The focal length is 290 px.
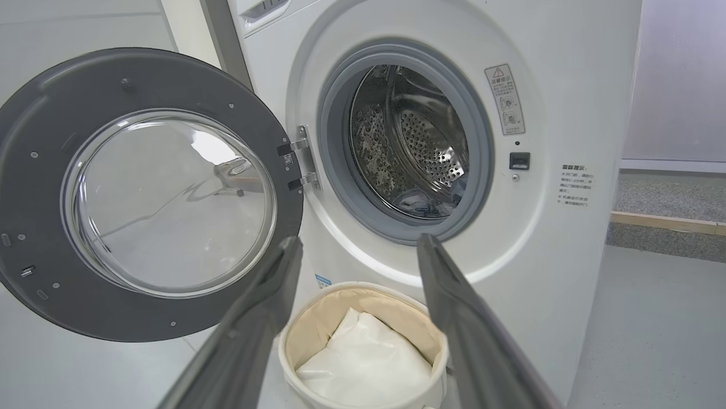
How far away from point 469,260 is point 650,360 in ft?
1.58

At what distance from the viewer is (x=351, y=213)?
61.9 centimetres

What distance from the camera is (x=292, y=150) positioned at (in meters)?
0.59

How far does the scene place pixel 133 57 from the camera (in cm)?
38.7

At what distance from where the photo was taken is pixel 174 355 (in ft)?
2.66

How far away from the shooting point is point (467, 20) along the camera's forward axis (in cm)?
32.9

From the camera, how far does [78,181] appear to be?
36.8cm

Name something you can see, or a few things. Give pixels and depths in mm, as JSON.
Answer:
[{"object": "basket", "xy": [323, 302], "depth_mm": 640}, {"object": "steel drum", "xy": [420, 150], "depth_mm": 806}]

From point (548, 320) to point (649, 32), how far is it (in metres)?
1.01

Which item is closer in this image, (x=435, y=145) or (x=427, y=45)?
(x=427, y=45)

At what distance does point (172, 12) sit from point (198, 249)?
1.68 metres

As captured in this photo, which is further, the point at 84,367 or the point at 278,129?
the point at 84,367

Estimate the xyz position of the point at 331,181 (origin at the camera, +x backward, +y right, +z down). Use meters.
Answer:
(-0.610, -0.068, -0.048)

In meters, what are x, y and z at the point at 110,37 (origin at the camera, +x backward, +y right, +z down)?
(-1.326, -1.228, -0.813)

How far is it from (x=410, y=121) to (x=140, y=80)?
0.60 m

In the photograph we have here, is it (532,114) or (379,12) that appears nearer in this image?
(532,114)

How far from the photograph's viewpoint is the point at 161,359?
80.1 centimetres

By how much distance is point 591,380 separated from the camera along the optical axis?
56.1 cm
